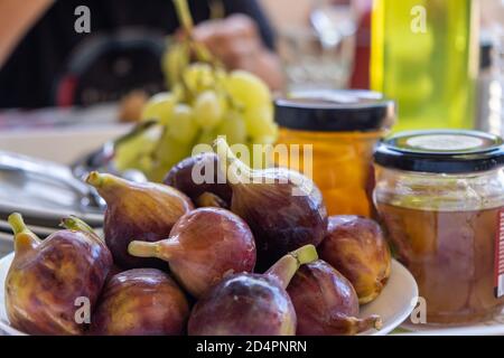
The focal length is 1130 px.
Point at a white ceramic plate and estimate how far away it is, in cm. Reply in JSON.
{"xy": [393, 300], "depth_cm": 51.1}
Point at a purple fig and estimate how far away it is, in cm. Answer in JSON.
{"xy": [251, 302], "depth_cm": 45.0}
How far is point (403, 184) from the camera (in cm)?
55.1
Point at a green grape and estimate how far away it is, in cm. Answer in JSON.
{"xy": [248, 90], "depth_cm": 75.9}
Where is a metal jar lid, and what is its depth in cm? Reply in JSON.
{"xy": [335, 111], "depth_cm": 58.6}
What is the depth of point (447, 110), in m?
0.750
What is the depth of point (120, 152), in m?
0.767
